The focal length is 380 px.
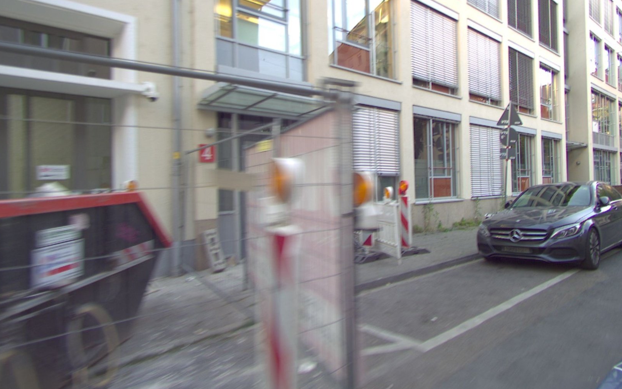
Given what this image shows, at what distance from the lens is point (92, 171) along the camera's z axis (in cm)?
613

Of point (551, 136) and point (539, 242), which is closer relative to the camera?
point (539, 242)

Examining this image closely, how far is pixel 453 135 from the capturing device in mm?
12404

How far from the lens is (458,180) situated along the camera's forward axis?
40.2 ft

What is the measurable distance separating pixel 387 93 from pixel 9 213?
867cm

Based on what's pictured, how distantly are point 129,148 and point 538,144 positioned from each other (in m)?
16.2

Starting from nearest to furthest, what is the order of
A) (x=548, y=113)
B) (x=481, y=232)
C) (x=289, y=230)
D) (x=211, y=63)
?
(x=211, y=63) → (x=481, y=232) → (x=289, y=230) → (x=548, y=113)

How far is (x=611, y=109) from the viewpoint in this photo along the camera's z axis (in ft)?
78.8

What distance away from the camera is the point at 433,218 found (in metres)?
11.1

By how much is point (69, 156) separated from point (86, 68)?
54.4 inches

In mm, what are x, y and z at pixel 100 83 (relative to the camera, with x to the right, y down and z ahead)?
(-3076, -1556, 5588)

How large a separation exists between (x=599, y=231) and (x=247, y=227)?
555 centimetres

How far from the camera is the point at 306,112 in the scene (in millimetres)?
7966

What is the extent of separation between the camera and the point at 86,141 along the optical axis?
606 cm

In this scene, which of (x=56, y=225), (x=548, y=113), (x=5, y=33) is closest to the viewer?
(x=5, y=33)

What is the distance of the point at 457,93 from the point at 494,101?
3.43m

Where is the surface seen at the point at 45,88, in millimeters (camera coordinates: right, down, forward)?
(-3937, -1515, 5707)

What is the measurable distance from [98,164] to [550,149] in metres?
18.7

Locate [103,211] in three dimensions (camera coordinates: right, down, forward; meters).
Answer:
(-3.67, 0.28, 6.88)

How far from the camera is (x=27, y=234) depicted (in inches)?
108

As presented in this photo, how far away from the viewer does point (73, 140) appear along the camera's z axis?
5.97 metres

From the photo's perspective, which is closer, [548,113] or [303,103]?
[303,103]
